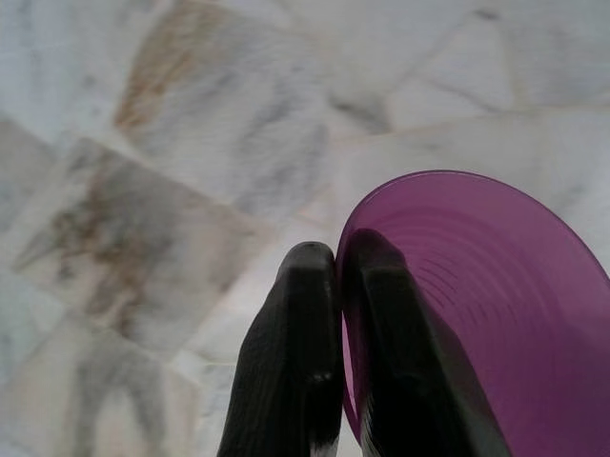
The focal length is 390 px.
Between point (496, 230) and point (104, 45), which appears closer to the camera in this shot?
point (496, 230)

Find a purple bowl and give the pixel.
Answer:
(476,304)

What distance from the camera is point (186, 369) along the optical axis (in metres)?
0.783

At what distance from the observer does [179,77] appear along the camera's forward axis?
31.23 inches

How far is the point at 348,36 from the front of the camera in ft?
2.483

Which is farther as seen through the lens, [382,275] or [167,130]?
[167,130]

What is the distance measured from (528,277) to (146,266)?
31.44 inches

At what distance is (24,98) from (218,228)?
0.547 meters

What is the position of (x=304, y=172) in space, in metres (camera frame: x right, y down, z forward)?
(-0.006, -0.104, 0.715)

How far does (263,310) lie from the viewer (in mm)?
73

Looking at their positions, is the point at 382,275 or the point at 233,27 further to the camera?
the point at 233,27

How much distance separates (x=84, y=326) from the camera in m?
0.834

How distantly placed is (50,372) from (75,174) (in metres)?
0.441

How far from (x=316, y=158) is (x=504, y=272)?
1.968ft

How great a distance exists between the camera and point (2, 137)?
2.870ft

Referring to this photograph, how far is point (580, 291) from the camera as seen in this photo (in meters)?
0.125

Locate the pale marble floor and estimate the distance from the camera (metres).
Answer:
(192, 143), 0.790 metres

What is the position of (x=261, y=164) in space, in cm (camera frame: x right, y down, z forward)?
(-8.9, -12.6, 74.9)

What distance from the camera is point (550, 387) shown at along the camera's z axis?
122mm
